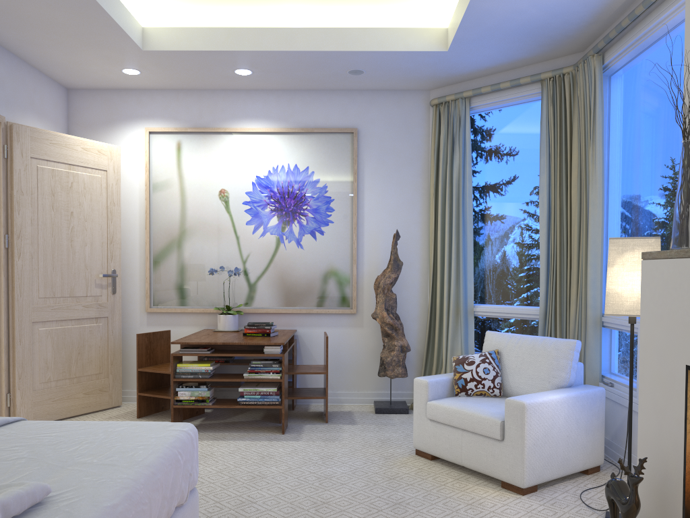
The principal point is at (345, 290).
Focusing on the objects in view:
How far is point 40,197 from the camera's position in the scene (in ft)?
13.3

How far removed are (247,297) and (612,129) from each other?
9.35ft

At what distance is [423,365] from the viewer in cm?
470

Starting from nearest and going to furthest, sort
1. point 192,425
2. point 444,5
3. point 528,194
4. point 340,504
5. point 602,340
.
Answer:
1. point 192,425
2. point 340,504
3. point 602,340
4. point 444,5
5. point 528,194

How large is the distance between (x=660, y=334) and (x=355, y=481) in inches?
65.4

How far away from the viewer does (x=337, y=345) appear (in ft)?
15.7

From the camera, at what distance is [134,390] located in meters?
4.81

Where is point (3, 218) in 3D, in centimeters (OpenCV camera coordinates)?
(-221, -47, 387)

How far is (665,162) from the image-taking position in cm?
301

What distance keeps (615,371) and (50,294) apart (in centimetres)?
369

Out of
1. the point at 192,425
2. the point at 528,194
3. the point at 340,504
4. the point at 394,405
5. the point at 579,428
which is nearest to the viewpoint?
the point at 192,425

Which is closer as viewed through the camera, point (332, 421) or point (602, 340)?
point (602, 340)

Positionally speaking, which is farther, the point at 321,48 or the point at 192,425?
the point at 321,48

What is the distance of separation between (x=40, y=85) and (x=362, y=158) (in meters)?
2.42

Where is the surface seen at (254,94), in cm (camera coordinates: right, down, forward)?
(-72, -156, 473)

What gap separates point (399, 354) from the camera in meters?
4.47

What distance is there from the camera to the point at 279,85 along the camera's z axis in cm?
463

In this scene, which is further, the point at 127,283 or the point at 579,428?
the point at 127,283

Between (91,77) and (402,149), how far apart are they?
7.89ft

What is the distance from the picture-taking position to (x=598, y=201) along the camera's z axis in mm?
3566

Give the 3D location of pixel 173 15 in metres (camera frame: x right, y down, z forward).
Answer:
(-1.14, -1.83, 3.95)

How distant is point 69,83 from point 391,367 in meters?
3.29

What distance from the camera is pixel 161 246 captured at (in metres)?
4.76
